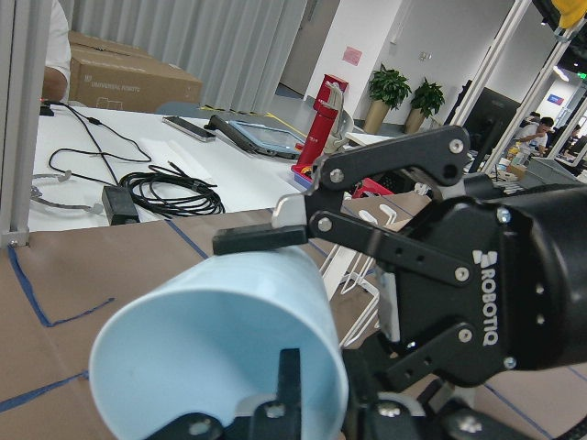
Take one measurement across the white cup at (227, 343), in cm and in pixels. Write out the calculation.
True size ~ 7.9 cm
Endpoints: (94, 343), (337, 343)
Apparent size = 337 - 94 = 243 px
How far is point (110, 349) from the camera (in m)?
0.145
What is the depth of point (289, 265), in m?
0.171
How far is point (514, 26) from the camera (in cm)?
117.2
